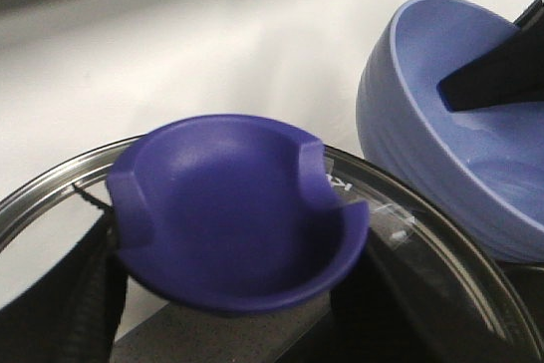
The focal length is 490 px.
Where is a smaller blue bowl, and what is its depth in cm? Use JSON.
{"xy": [235, 225], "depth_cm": 11.0}
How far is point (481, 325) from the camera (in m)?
0.072
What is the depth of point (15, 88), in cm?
26.8
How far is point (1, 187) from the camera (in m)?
0.283
